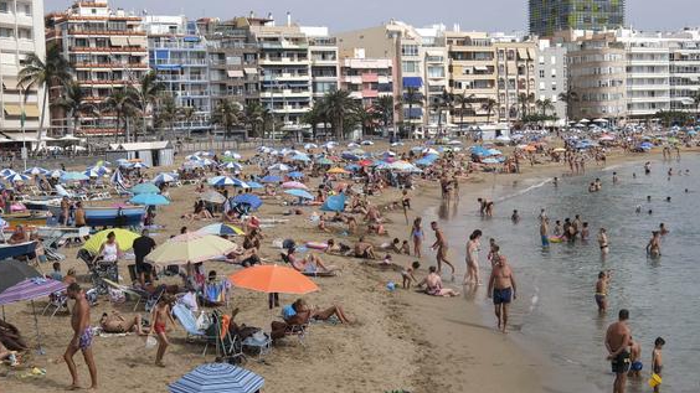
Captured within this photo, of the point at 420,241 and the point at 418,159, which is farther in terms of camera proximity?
the point at 418,159

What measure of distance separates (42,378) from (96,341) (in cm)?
191

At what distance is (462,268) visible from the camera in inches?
976

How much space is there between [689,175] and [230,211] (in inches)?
1707

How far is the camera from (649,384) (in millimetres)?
13710

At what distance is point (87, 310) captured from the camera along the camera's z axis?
11019 mm

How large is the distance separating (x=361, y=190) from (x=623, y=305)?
79.1 feet

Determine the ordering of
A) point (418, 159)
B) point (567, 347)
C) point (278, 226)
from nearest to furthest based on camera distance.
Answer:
point (567, 347), point (278, 226), point (418, 159)

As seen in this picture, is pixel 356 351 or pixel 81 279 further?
pixel 81 279

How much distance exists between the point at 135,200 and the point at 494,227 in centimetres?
1473

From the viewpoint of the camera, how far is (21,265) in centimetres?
1296

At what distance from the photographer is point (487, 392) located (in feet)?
42.8

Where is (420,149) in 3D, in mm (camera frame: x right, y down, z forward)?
(5249, -3515, 67861)

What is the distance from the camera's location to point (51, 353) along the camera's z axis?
41.5 ft

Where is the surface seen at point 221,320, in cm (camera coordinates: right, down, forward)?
(-182, 176, 1293)

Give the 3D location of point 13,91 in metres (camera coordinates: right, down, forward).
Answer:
(-23.63, -7.40, 64.59)

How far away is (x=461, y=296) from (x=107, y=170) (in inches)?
1268

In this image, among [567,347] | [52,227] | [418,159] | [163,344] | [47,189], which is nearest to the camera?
[163,344]

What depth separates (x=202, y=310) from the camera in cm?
1465

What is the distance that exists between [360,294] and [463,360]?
4.40 m

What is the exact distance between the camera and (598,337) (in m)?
16.9

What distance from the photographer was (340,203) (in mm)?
28610

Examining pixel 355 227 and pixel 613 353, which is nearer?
pixel 613 353
